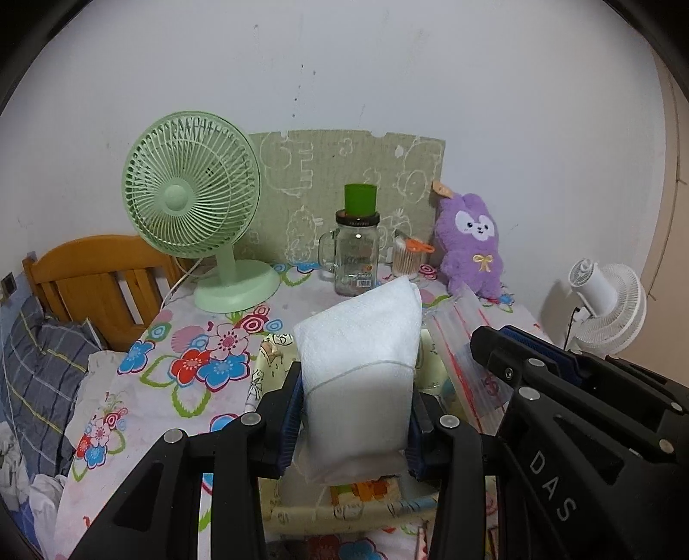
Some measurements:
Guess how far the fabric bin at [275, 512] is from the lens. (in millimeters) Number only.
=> 103
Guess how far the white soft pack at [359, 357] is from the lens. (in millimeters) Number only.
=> 93
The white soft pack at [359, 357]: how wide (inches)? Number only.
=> 1.6
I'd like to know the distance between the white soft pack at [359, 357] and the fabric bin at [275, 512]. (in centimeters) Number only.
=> 10.1
